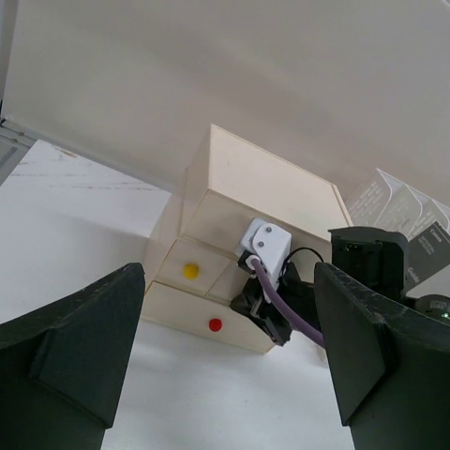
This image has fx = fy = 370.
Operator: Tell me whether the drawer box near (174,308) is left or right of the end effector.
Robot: left
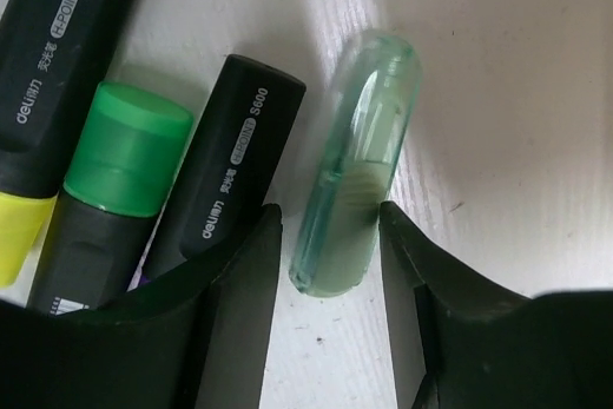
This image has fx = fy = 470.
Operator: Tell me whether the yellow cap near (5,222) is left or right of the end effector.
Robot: left
